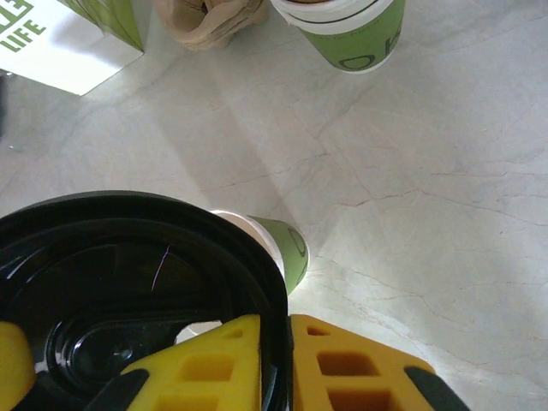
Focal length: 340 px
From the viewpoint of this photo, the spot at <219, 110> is 34.3 cm away.
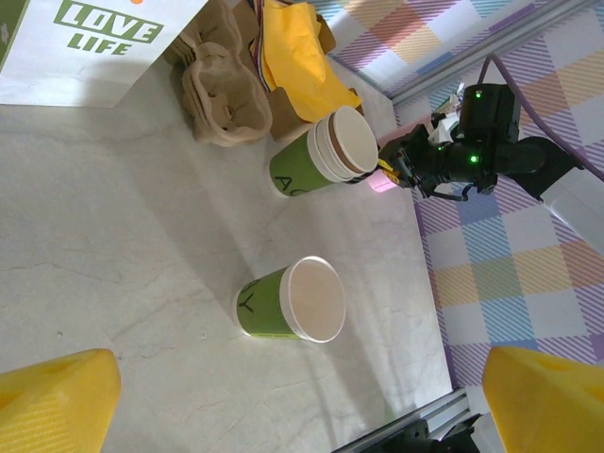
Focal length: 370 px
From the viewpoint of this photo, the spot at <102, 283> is 33.6 cm away.
